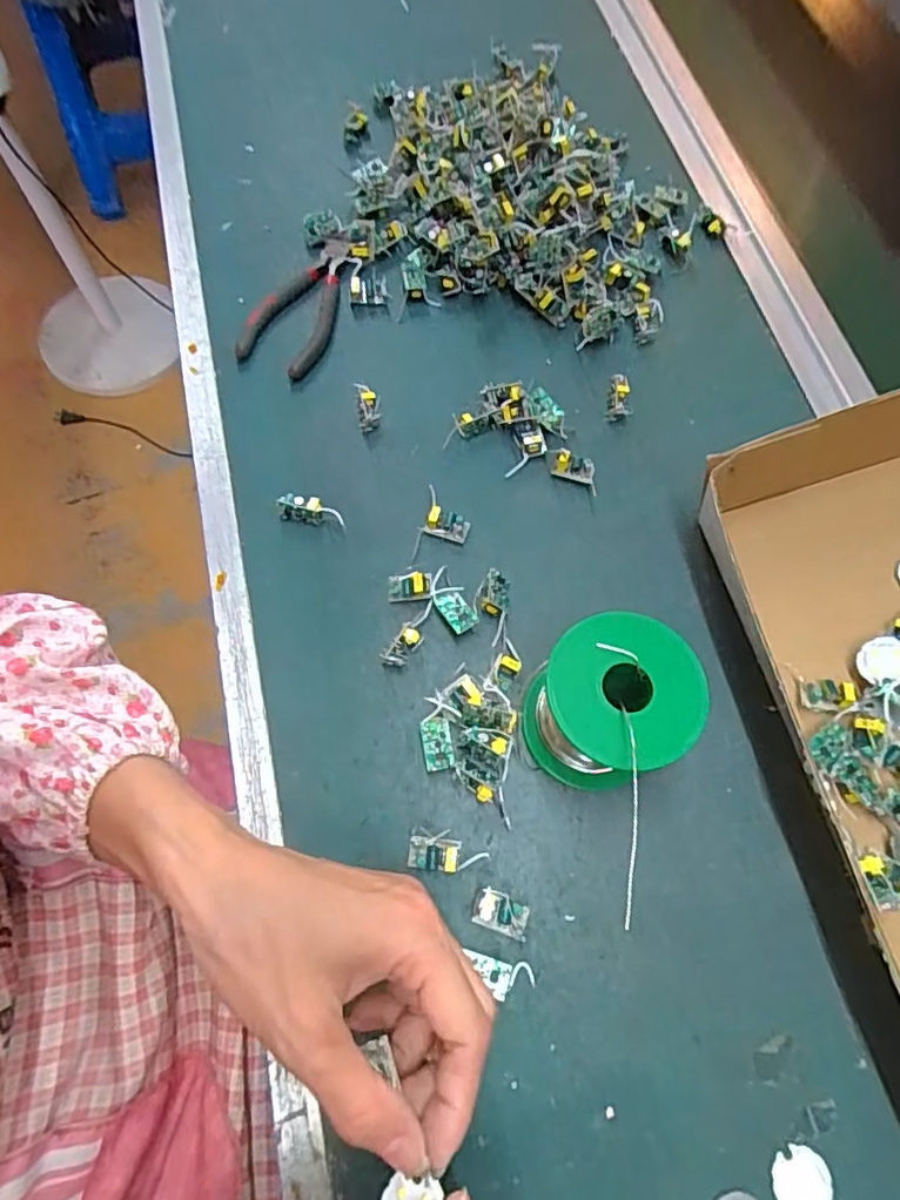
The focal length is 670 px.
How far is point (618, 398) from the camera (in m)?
0.42
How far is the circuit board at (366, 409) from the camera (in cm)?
41.3
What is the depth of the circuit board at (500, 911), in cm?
31.0
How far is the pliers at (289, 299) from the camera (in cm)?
43.9
